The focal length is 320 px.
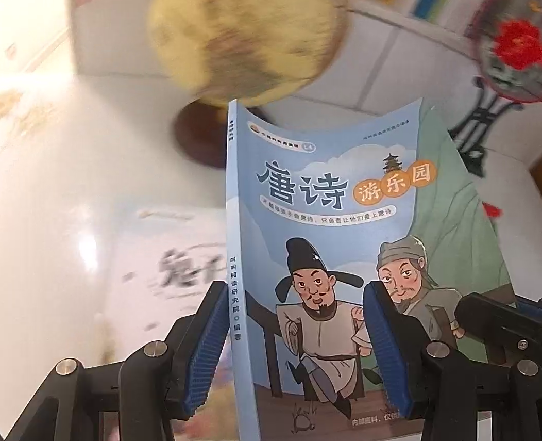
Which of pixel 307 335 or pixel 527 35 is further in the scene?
pixel 527 35

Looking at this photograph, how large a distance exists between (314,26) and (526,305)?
253 millimetres

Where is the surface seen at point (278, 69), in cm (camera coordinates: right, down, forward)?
(0.5, -12.6, 24.5)

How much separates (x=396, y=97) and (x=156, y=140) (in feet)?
1.301

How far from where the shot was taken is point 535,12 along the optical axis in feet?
0.819

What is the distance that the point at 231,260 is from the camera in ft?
0.448

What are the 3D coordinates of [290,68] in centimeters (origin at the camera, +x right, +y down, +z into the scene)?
(1.5, -13.0, 25.0)

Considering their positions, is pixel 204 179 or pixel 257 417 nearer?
pixel 257 417

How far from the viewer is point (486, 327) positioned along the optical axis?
0.120 meters

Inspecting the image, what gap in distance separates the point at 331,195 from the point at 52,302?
0.269 meters

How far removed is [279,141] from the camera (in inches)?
8.34

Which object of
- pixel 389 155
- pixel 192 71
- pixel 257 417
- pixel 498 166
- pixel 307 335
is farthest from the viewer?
pixel 498 166

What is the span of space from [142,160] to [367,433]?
0.356m

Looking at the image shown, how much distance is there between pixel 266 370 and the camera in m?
0.120

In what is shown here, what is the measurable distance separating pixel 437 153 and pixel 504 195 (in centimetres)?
45.8

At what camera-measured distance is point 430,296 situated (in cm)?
14.9

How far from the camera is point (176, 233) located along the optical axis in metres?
0.273

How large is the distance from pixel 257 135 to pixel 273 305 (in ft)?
0.372

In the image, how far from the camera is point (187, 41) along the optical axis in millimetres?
220

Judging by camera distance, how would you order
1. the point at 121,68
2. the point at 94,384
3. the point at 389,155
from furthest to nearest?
the point at 121,68 > the point at 389,155 > the point at 94,384

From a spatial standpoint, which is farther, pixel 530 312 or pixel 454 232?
pixel 454 232

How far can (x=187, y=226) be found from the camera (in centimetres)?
28.0

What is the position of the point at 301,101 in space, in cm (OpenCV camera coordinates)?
(4.8, -19.5, 49.3)
